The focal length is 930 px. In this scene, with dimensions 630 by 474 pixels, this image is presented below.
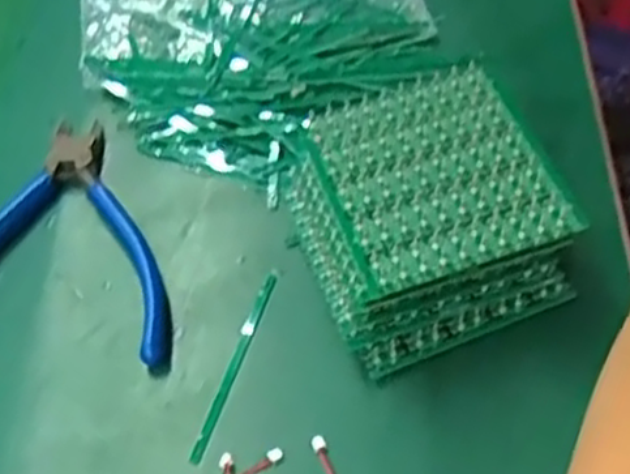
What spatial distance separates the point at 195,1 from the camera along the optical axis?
0.497m

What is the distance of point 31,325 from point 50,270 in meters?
0.030

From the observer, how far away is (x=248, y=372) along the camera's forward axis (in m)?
0.364

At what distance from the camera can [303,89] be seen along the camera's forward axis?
0.456 metres

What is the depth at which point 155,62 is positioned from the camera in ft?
1.572

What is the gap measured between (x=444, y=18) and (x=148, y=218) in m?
0.184

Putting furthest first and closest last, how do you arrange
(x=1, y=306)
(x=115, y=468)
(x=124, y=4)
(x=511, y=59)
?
(x=124, y=4)
(x=511, y=59)
(x=1, y=306)
(x=115, y=468)

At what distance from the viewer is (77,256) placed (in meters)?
0.420

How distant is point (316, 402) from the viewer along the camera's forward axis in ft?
1.148

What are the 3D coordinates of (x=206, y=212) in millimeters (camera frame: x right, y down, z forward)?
(-49, -11, 424)

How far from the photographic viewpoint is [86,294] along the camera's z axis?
0.406 m

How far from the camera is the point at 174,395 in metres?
0.364

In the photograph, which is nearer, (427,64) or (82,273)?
(82,273)

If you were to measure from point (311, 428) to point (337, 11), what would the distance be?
24.1 centimetres

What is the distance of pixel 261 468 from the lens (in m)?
0.339

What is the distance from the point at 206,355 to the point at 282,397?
0.039 metres

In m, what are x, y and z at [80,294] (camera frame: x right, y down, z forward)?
(-0.103, 0.025, 0.407)

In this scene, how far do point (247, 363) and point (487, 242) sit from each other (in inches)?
4.19

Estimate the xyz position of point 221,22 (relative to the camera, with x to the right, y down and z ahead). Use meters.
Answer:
(-0.048, -0.109, 0.486)

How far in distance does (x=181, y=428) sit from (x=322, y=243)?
0.295 feet

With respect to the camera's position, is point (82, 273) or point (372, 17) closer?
point (82, 273)

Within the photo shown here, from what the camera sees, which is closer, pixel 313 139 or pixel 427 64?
pixel 313 139

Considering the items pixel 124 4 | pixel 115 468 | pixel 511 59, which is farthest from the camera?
pixel 124 4
